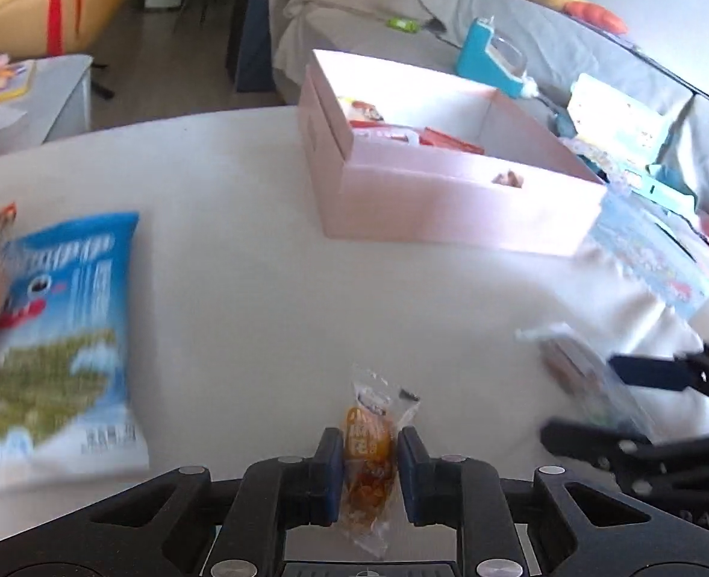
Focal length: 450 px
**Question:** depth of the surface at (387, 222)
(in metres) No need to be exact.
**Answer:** The depth is 0.27 m.

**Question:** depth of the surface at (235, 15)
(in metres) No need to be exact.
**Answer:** The depth is 1.75 m.

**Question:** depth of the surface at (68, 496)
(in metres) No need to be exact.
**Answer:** The depth is 0.13 m.

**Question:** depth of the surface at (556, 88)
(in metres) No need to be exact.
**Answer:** The depth is 1.17 m.

